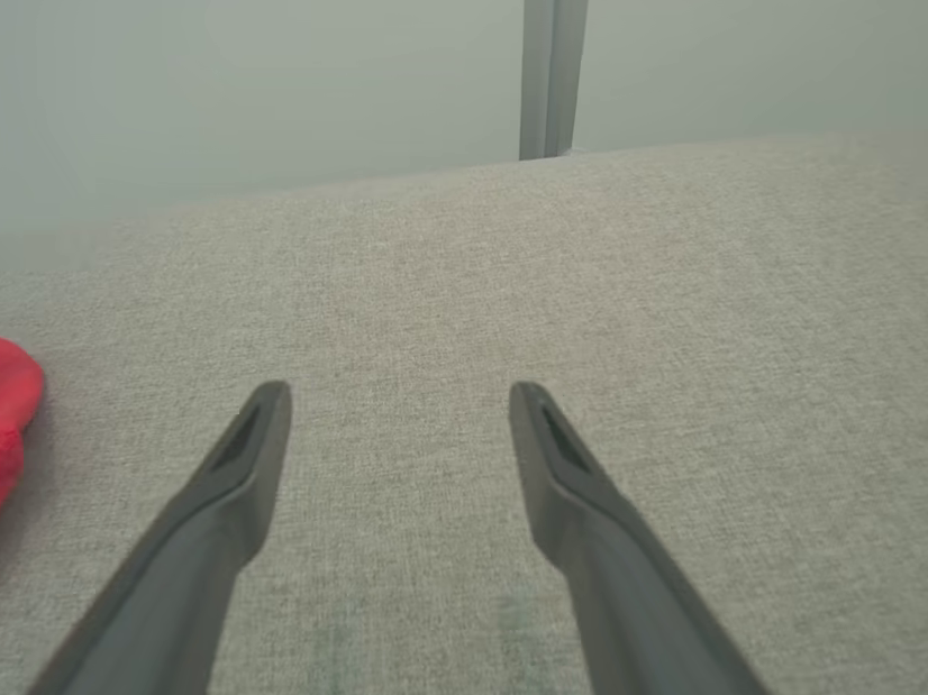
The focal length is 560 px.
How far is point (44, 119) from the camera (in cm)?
54.5
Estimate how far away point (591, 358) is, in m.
0.196
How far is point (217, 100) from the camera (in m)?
0.550
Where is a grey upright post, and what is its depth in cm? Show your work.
Pixel: (553, 66)
Edge pixels: (522, 70), (579, 72)
Span in pixels = √((579 - 522)² + (72 - 70)²) = 57 px
Physical span ≈ 5.9 cm
Distance from the camera = focal length × physical span / span in pixels = 560 × 5.9 / 57 = 58.0 cm
